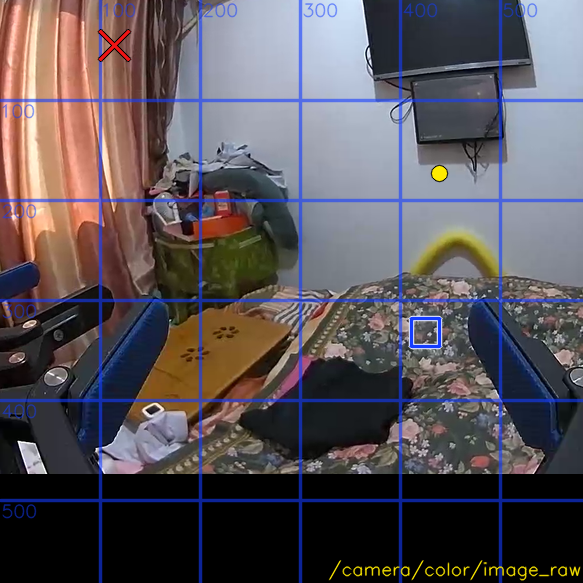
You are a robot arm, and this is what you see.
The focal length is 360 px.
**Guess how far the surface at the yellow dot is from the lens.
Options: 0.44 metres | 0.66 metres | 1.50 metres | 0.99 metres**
1.50 metres

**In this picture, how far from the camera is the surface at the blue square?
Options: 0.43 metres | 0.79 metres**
0.79 metres

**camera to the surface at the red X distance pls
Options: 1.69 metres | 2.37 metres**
1.69 metres

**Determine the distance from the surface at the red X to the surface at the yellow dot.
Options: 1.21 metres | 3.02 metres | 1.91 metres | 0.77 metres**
1.91 metres

